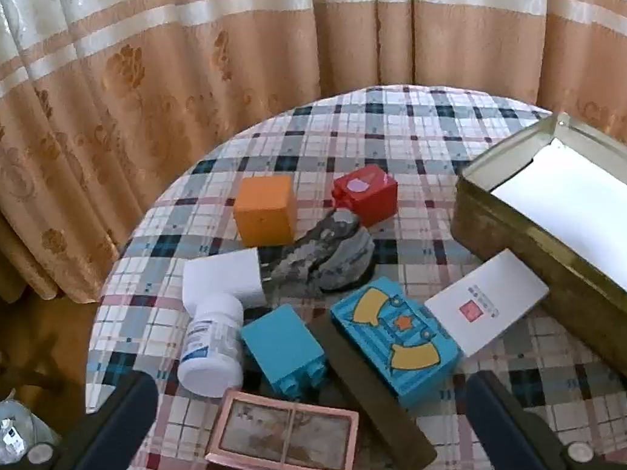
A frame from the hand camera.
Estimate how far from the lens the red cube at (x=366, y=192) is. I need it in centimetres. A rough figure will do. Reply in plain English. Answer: The distance between the lens and the red cube at (x=366, y=192) is 26cm.
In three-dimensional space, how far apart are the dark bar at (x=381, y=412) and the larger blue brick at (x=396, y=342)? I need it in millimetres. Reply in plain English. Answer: A string stretched from the dark bar at (x=381, y=412) to the larger blue brick at (x=396, y=342) would measure 36mm.
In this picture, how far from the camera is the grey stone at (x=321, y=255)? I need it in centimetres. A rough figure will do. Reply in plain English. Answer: Seen from the camera, the grey stone at (x=321, y=255) lies at a depth of 22cm.
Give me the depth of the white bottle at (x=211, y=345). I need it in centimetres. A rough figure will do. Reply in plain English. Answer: The white bottle at (x=211, y=345) has a depth from the camera of 19cm.
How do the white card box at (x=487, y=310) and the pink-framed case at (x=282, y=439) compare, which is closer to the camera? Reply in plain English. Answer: Of the white card box at (x=487, y=310) and the pink-framed case at (x=282, y=439), the lower depth value goes to the pink-framed case.
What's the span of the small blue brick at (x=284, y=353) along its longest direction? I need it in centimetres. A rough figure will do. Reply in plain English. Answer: The true length of the small blue brick at (x=284, y=353), not its pixel size, is 5cm.
